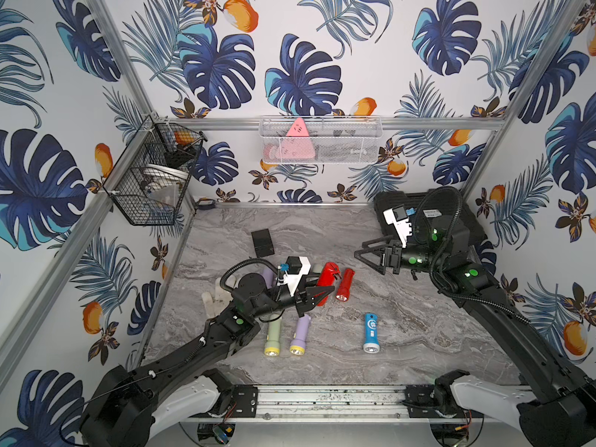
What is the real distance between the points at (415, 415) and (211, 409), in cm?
52.2
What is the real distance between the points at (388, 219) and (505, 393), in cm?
40.0
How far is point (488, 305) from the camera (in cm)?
48.8
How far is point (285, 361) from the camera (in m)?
0.833
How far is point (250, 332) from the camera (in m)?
0.596
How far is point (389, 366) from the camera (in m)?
0.824
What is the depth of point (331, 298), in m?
0.963
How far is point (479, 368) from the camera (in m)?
0.820
